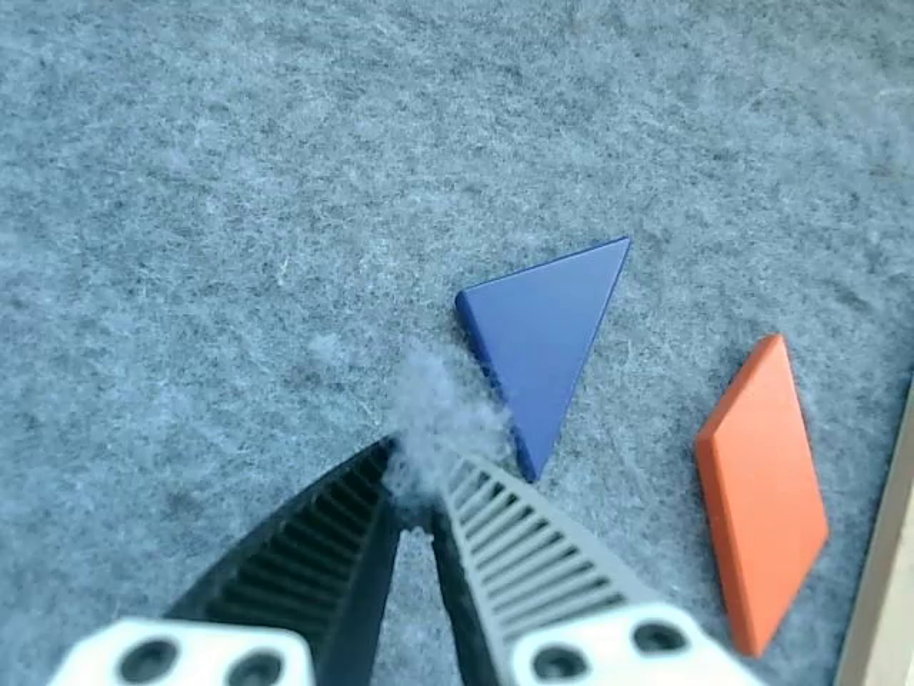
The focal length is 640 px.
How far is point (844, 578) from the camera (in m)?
0.151
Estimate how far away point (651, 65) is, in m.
0.177
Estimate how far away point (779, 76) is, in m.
0.182
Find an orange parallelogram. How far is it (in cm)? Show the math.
Position in the image: (760, 488)
Opposite edges: (704, 507), (819, 485)
Size in pixels = √((819 − 704)² + (507 − 485)²) = 117 px
True size ≈ 2.7 cm
Depth = focal length × true size / size in pixels = 640 × 2.7 / 117 = 14.8 cm
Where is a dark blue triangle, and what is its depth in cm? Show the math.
Position in the image: (546, 336)
Opposite edges: (457, 313), (585, 362)
Size in pixels = √((585 − 457)² + (362 − 313)²) = 137 px
True size ≈ 3.1 cm
Depth = focal length × true size / size in pixels = 640 × 3.1 / 137 = 14.5 cm
